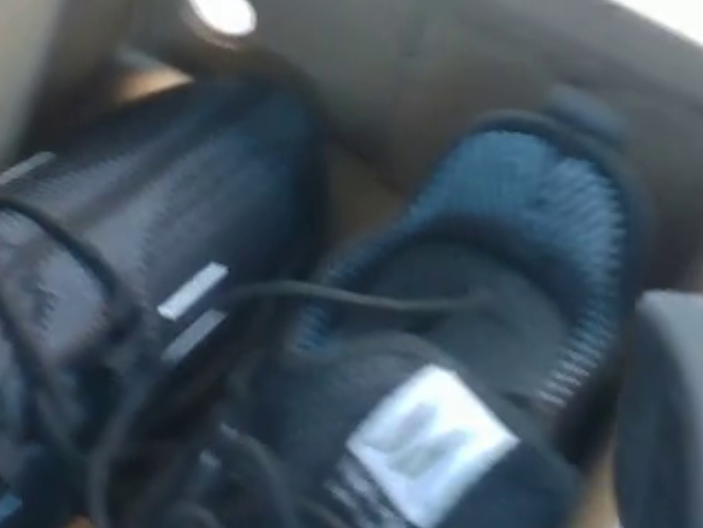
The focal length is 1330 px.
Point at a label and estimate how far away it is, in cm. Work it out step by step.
Pixel: (427, 445)
Opposite edges: (354, 519), (475, 398)
Span in the image = √((475 − 354)² + (519 − 398)²) = 171 px
Real span ≈ 3.8 cm
Distance = focal length × real span / span in the image = 1330 × 3.8 / 171 = 29.6 cm
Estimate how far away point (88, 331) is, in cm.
34.5
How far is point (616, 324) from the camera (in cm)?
31.6
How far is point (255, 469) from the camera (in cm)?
30.7
